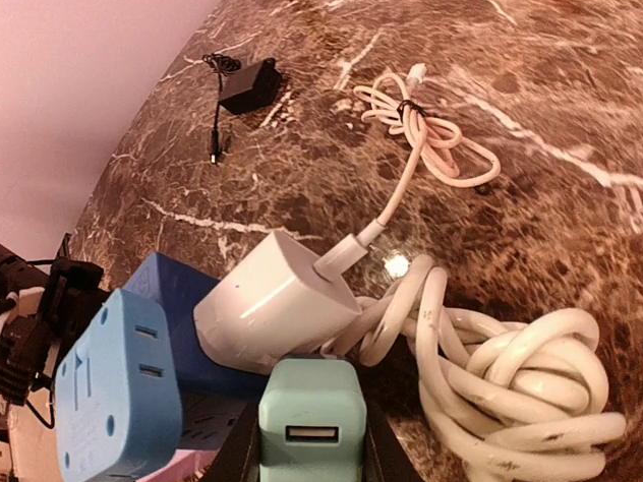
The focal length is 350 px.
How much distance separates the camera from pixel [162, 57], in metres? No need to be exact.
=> The depth is 0.57 metres.
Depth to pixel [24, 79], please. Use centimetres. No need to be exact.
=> About 41 centimetres from the camera.
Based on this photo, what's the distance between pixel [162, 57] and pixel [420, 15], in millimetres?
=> My estimate is 557 millimetres.
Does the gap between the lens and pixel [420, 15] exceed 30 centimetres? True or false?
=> false
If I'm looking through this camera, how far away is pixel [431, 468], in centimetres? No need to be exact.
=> 12 centimetres, roughly.
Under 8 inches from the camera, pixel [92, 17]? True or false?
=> false
